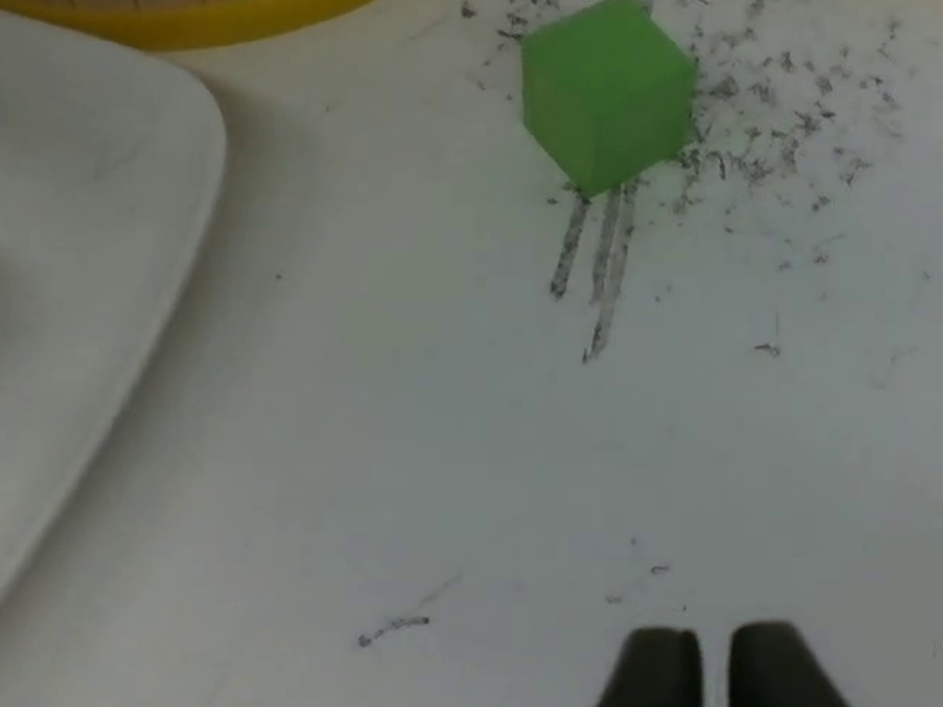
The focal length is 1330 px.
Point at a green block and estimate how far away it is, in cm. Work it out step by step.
Pixel: (610, 74)
Opposite edges: (531, 132), (685, 52)
Apparent span = sqrt((685 - 531)^2 + (132 - 52)^2) = 174 px
Actual span ≈ 4.9 cm
Distance = focal length * actual span / apparent span = 1330 * 4.9 / 174 = 37.5 cm
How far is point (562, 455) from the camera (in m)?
0.33
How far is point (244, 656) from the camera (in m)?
0.29
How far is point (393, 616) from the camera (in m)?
0.30
